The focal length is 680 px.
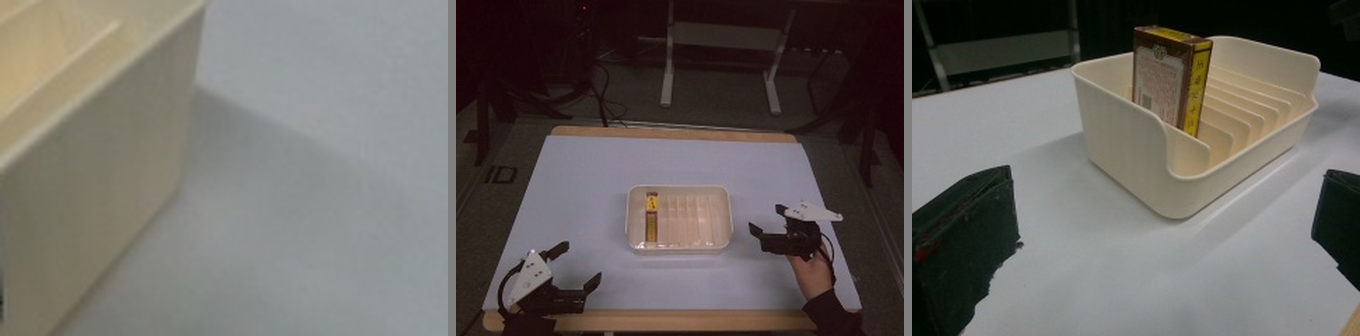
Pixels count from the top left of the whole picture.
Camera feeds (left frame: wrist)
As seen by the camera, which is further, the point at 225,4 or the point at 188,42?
the point at 225,4

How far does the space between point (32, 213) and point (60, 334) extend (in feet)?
0.233

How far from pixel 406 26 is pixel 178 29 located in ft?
0.627

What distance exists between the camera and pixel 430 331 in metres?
0.226

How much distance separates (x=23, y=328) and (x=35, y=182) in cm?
5.7

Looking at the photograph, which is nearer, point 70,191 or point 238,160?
point 70,191

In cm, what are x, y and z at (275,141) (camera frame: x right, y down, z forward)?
(2.1, -1.1, 28.2)

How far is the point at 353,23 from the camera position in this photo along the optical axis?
1.116 ft

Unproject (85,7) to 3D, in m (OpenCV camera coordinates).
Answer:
(-0.048, -0.055, 0.234)

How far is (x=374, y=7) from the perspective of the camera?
349 millimetres

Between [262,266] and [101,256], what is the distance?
0.059 meters

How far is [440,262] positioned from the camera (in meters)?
0.244

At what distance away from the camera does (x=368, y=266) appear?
0.242m

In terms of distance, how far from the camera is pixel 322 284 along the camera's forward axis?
0.236 m

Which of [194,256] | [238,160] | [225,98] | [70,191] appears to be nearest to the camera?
[70,191]

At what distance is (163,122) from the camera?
0.205 metres

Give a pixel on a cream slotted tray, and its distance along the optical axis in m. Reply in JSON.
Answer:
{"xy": [129, 110], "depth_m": 0.180}

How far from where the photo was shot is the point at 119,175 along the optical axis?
0.645 ft
